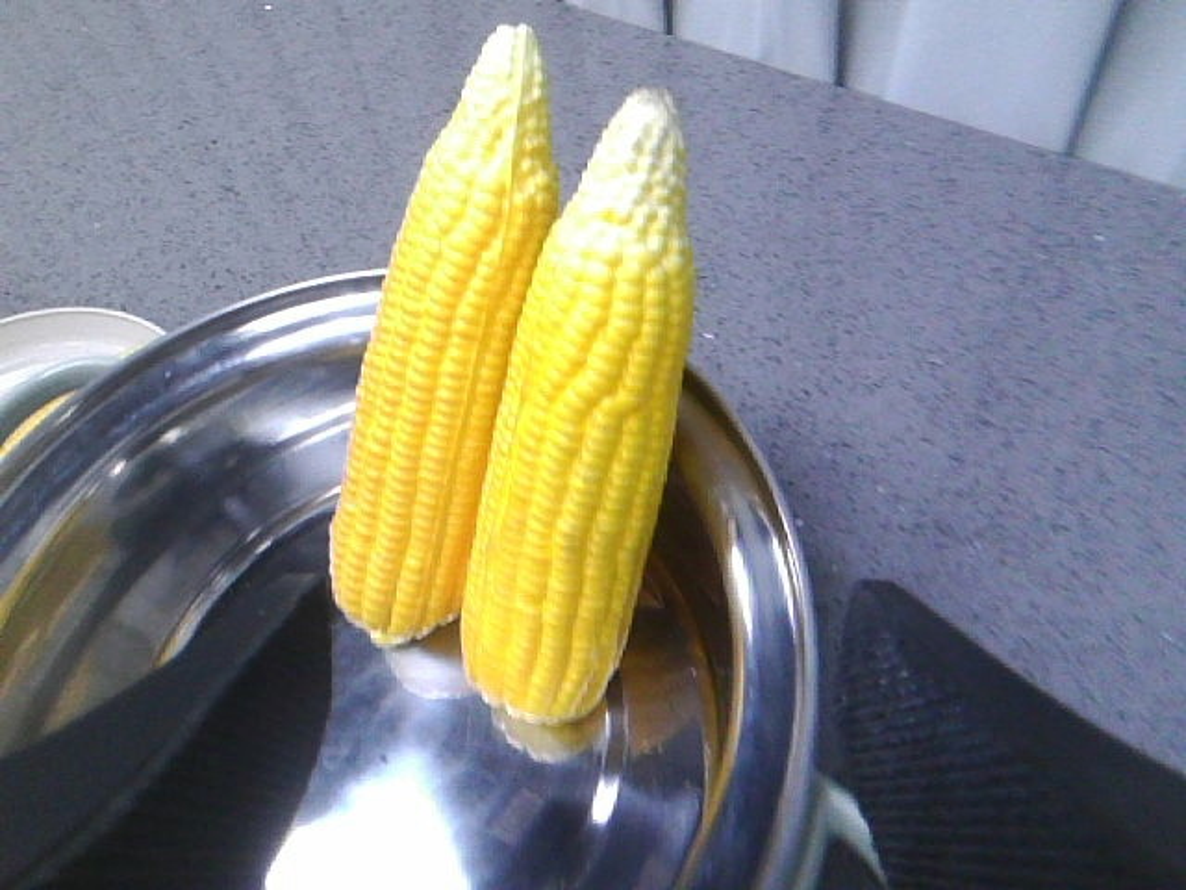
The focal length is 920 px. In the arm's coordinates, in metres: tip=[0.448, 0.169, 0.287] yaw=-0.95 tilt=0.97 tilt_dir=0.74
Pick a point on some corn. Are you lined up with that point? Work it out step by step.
Corn: at (484, 204)
Where the gripper would land if it went straight down: (683, 859)
Error right in the image ≈ -0.035 m
Error up in the image ≈ 0.133 m
Image right, in the arm's axes = (cos(yaw), sin(yaw)) = (cos(-0.95), sin(-0.95)) = (0.582, -0.813)
Image up, in the arm's axes = (-sin(yaw), cos(yaw)) = (0.813, 0.582)
Move = error right × image right + error up × image up = -0.035 × (0.582, -0.813) + 0.133 × (0.813, 0.582) = (0.088, 0.106) m
Goal = tip + move = (0.448, 0.169) + (0.088, 0.106) = (0.536, 0.275) m
Distance to move = √(0.088² + 0.106²) = 0.138 m
Lined up (within 0.02 m)? 0.138 ≥ 0.02, so no
